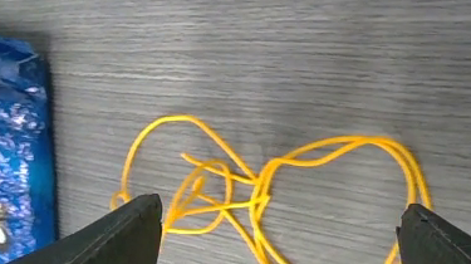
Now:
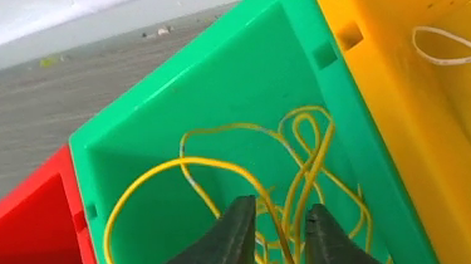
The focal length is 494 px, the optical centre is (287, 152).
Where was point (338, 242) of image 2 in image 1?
on the gripper
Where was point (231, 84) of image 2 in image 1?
out of view
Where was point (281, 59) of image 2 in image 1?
out of view
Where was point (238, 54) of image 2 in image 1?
out of view
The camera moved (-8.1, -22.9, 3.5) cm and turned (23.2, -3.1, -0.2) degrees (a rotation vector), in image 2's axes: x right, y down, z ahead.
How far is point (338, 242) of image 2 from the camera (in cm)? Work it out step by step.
Match in image 1: it moves with the camera, so can't triangulate
Estimated depth ≈ 10.7 cm
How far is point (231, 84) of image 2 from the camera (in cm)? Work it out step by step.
Match in image 1: out of view, so can't triangulate
Estimated depth ≈ 18.0 cm
